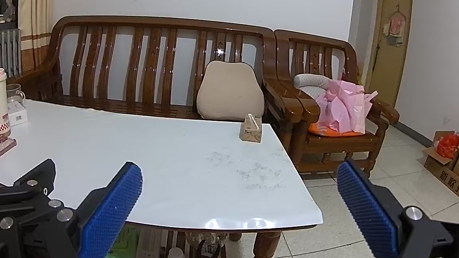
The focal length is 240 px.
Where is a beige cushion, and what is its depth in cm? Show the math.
Pixel: (229, 94)
Opposite edges: (199, 89), (261, 92)
Span in the image = √((261 - 199)² + (92 - 89)²) = 62 px
True span ≈ 38.2 cm
Distance from the camera = focal length · true span / span in the image = 240 · 38.2 / 62 = 147.9 cm
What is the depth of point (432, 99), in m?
2.04
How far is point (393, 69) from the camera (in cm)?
280.1
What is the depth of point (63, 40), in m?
1.47
